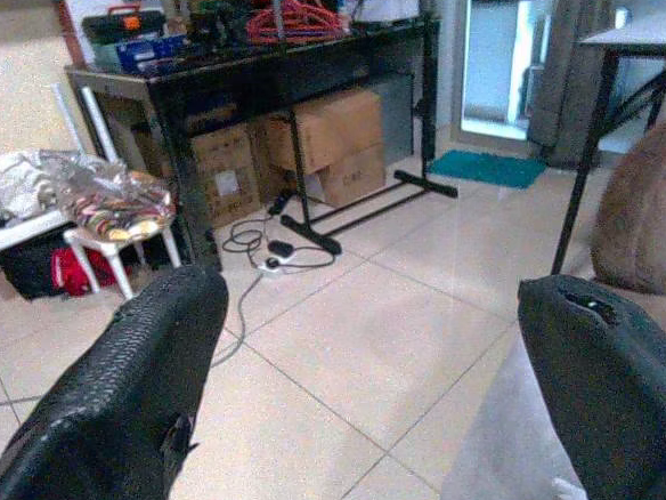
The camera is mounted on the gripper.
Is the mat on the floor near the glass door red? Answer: No, the mat near the glass door is teal.
In terms of distance to the camera, which is greater: the spot seen at column 504, row 464 or the spot at column 416, row 474? Answer: the spot at column 416, row 474
In three-dimensional space, how far apart are the spot at column 59, row 269 and the spot seen at column 504, row 464, in centimetres? Round it. Answer: about 152 cm
Which one is closer up, the spot at column 287, row 2 or the spot at column 366, row 437? Answer: the spot at column 366, row 437
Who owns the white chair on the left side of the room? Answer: The photo does not show who owns the white chair, so this cannot be determined.
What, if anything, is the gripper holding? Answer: The gripper is not holding anything, as the space between its two black fingers is empty.
Please give distance of the spot at column 582, row 351 from the spot at column 287, row 2. Report lengths in centimetres. Round it. Answer: about 157 cm
